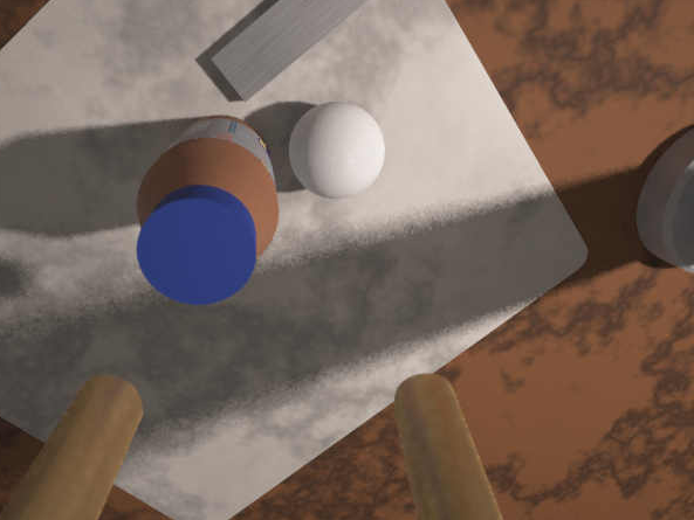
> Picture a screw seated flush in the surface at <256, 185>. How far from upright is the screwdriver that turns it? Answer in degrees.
66
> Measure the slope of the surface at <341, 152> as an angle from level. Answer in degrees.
11
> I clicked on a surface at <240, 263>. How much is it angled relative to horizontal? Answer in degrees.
0
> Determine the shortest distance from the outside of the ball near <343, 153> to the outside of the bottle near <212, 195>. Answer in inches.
0.3
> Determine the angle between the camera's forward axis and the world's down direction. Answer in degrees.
27
